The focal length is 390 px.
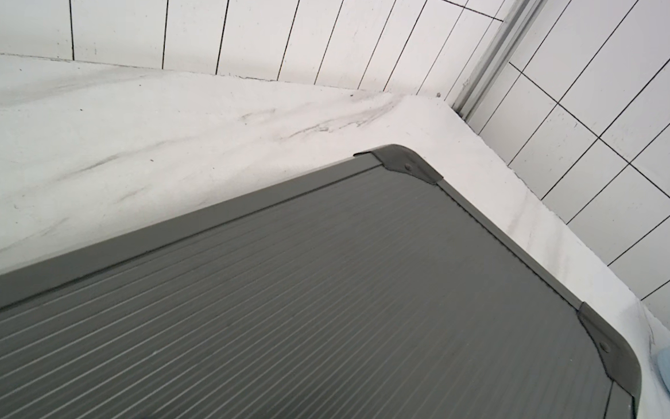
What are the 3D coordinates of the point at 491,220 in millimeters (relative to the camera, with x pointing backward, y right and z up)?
(-457, 184, -13)

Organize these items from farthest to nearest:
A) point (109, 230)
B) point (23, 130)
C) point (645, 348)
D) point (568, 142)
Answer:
point (568, 142) → point (645, 348) → point (23, 130) → point (109, 230)

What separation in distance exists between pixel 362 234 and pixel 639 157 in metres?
0.454

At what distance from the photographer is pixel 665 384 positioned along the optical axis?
1.229 feet

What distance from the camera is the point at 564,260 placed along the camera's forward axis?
47.0cm

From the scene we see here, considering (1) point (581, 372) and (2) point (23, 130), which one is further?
(1) point (581, 372)

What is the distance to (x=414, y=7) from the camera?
1.746 feet

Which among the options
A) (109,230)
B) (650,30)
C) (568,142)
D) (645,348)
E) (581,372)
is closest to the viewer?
(109,230)

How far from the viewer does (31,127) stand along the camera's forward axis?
0.279 m

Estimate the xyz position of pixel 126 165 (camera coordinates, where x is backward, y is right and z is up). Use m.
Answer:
(-0.290, -0.156, 0.030)

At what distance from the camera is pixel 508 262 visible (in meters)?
0.385

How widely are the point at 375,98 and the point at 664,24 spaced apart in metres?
0.375

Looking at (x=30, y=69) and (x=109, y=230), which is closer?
(x=109, y=230)

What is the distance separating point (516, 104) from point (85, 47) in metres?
0.608

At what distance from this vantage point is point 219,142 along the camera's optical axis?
0.354 m

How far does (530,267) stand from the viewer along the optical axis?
39.3cm

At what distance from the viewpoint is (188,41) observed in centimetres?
40.3

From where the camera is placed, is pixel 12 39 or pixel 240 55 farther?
pixel 240 55

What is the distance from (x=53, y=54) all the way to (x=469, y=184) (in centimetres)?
46.0

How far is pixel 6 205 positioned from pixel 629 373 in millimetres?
494

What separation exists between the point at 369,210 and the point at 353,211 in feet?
0.055

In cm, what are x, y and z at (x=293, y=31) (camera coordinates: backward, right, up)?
(-46.0, -4.8, 19.2)

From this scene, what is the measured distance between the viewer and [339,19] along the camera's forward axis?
48.4cm
